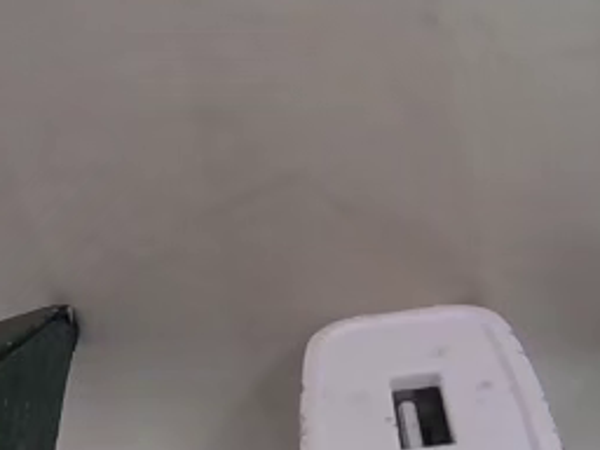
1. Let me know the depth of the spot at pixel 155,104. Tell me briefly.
I'd say 3.5 inches.
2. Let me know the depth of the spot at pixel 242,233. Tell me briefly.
I'd say 3.8 inches.
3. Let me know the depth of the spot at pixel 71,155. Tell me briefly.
I'd say 3.6 inches.
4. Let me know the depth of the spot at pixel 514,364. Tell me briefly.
I'd say 3.4 inches.
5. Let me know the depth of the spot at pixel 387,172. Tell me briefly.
I'd say 3.7 inches.
